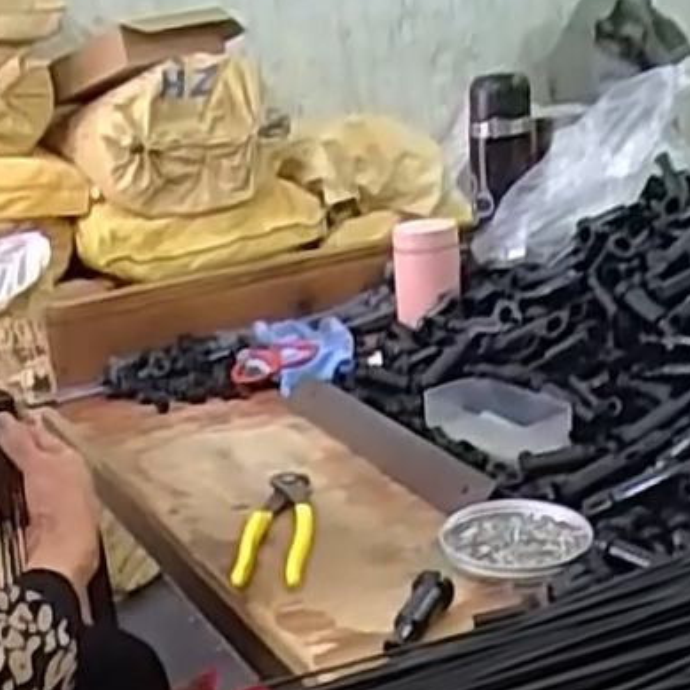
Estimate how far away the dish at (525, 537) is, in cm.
75.3
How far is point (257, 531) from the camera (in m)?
0.81
